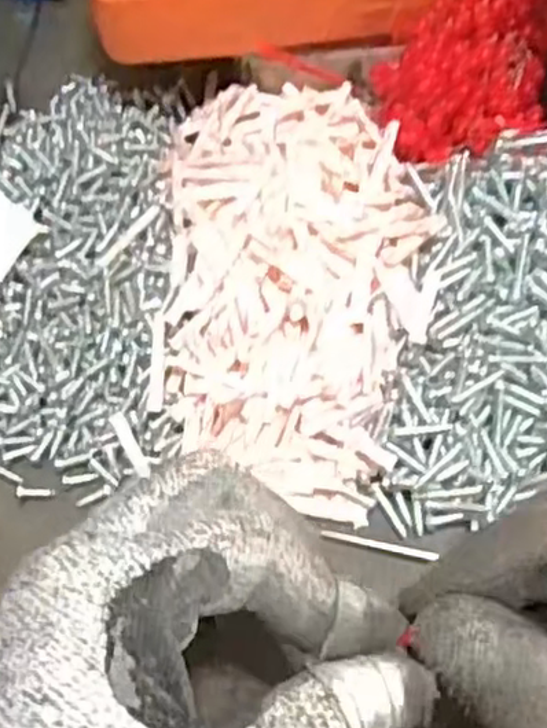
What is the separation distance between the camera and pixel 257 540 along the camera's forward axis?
0.587 ft

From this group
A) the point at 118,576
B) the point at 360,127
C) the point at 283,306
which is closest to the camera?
the point at 118,576

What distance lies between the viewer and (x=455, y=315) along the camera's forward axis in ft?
1.006

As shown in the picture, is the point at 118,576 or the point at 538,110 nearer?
the point at 118,576

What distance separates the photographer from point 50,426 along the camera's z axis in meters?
0.306

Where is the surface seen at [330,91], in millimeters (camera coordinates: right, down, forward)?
(21, -102, 355)

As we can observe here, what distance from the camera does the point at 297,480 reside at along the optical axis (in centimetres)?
29.5

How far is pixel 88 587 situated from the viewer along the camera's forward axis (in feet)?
0.517

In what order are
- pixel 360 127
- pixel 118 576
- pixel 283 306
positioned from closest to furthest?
pixel 118 576 < pixel 283 306 < pixel 360 127

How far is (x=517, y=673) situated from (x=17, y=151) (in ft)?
0.863

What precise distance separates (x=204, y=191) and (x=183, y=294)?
4.0 centimetres

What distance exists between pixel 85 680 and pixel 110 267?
0.193 metres

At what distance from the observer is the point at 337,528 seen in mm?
296

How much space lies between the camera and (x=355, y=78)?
35.6cm

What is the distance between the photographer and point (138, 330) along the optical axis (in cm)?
30.9

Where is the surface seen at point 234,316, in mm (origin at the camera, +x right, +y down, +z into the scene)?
(-14, -15, 305)

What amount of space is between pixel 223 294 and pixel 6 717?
0.184m

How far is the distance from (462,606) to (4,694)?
94mm

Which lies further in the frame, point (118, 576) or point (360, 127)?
point (360, 127)

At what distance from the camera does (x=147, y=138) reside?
35.2 centimetres

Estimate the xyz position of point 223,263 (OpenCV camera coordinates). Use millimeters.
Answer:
(-18, -33, 311)

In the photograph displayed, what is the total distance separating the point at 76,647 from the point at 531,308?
0.215m
